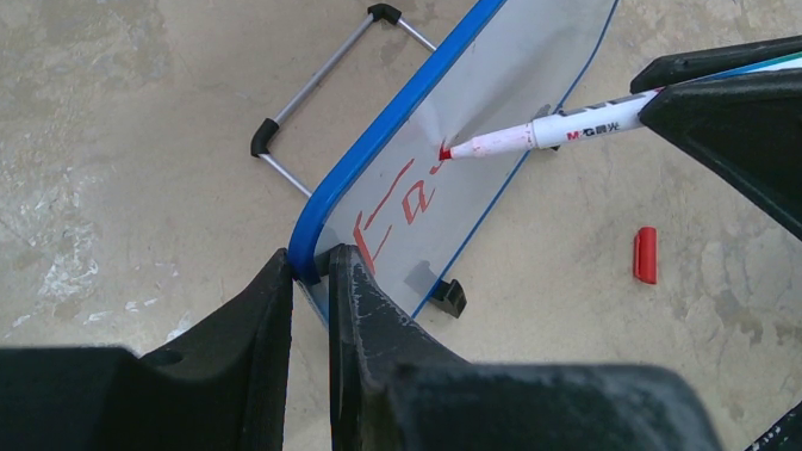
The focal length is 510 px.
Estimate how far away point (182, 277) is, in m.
0.30
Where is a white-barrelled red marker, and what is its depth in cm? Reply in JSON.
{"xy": [563, 130], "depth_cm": 15.9}
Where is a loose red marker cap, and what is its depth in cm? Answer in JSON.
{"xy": [645, 254], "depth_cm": 37.7}
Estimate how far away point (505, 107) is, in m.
0.22
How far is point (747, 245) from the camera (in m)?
0.41
